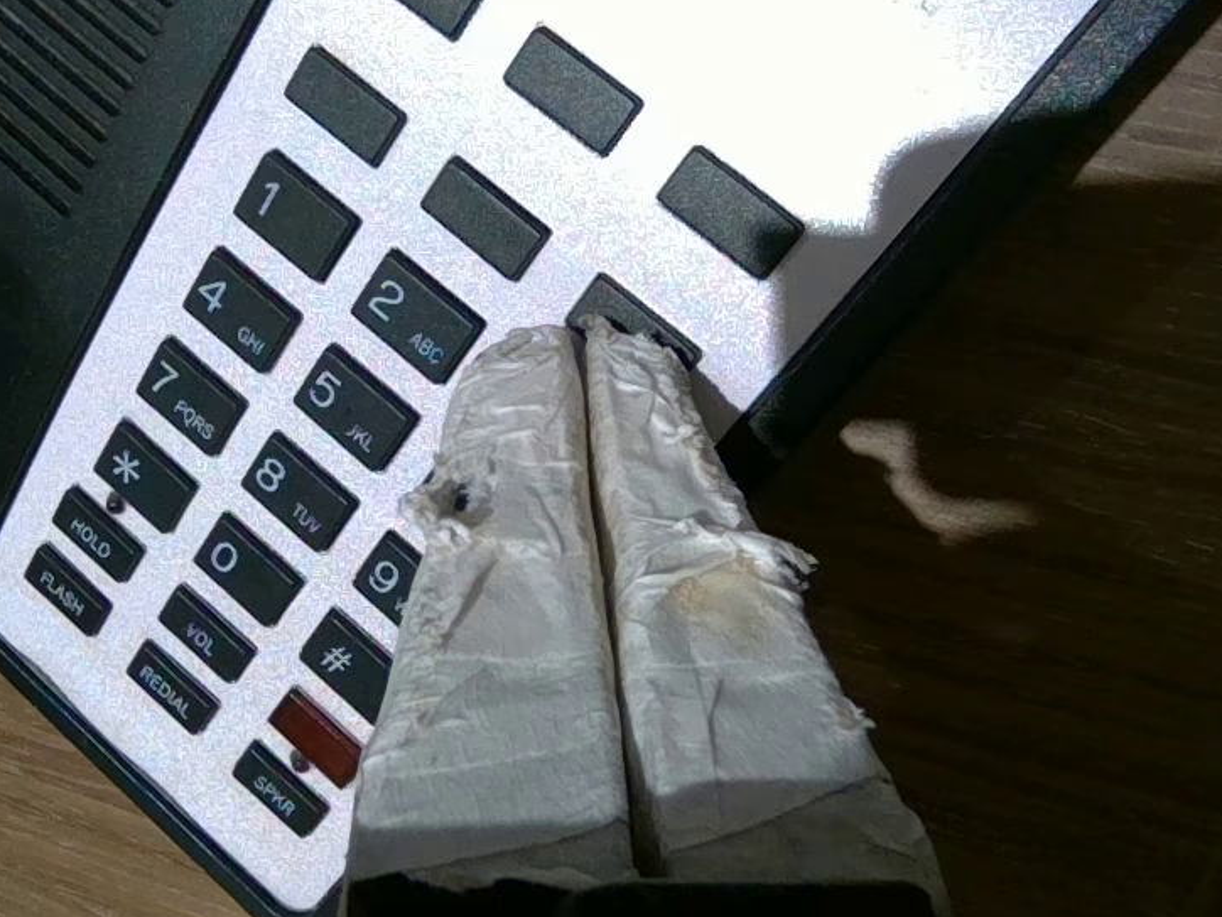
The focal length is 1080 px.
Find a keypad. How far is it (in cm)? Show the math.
Position in the image: (233, 303)
Endpoints: (200, 274), (282, 347)
Size in pixels = √((282 - 200)² + (347 - 274)²) = 110 px
True size ≈ 1.4 cm
Distance from the camera = focal length × true size / size in pixels = 1080 × 1.4 / 110 = 13.7 cm
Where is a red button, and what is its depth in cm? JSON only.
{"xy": [301, 721], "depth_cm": 14.7}
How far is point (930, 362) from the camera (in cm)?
14.7
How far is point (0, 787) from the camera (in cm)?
20.8
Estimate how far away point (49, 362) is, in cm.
15.1
